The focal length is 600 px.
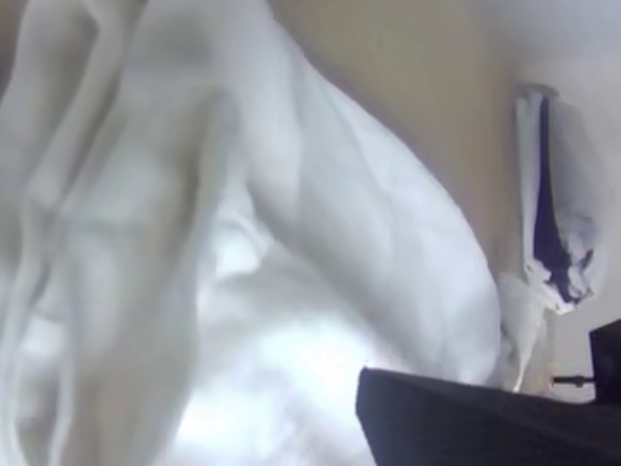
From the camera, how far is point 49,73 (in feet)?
0.339

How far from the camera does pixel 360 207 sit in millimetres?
231

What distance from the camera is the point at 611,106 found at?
143.7 centimetres

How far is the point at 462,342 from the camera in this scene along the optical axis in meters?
0.338

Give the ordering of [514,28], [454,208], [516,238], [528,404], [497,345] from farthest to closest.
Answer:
1. [514,28]
2. [516,238]
3. [497,345]
4. [454,208]
5. [528,404]

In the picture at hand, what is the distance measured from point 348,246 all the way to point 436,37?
244 mm

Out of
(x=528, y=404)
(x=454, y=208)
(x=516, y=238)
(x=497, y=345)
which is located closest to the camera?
(x=528, y=404)

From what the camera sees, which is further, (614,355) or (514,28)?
(514,28)

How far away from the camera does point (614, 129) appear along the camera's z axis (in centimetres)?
161.9

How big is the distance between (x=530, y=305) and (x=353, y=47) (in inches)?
11.83

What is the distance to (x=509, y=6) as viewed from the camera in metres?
0.956

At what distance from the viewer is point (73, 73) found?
0.105m

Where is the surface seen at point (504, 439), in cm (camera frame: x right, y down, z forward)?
(2.5, 2.5, 7.0)

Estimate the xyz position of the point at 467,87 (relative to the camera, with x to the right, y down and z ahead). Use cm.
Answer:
(13.3, -11.7, 47.1)

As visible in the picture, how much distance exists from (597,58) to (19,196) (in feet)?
4.256

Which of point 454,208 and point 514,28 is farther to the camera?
point 514,28

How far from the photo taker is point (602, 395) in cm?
30.8

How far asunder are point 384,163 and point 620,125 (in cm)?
163.1

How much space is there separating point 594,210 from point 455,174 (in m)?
0.308

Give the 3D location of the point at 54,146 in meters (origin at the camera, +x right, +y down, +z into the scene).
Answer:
(-0.046, -0.016, 0.100)

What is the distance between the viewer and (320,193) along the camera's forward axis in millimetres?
205

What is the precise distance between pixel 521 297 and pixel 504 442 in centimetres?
43.1
